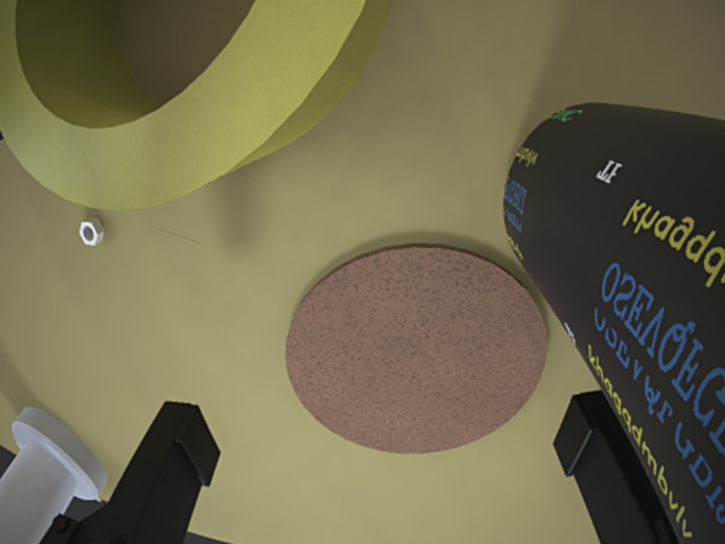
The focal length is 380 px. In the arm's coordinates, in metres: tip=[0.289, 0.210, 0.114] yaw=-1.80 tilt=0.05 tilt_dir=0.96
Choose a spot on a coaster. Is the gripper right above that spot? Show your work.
Coaster: at (416, 348)
Spot straight below the gripper: (388, 350)
Error right in the picture ≈ 0.010 m
Error up in the picture ≈ 0.001 m
Picture right, in the arm's axes = (cos(yaw), sin(yaw)) = (cos(-1.80), sin(-1.80)) = (-0.227, -0.974)
Picture up, in the arm's axes = (-sin(yaw), cos(yaw)) = (0.974, -0.227)
Move = error right × picture right + error up × picture up = 0.010 × (-0.227, -0.974) + 0.001 × (0.974, -0.227) = (-0.001, -0.010) m
Goal = tip + move = (0.289, 0.210) + (-0.001, -0.010) = (0.288, 0.200) m
Distance to move = √((-0.001)² + (-0.010)²) = 0.010 m
Lined up (within 0.02 m)? 0.010 < 0.02, so yes
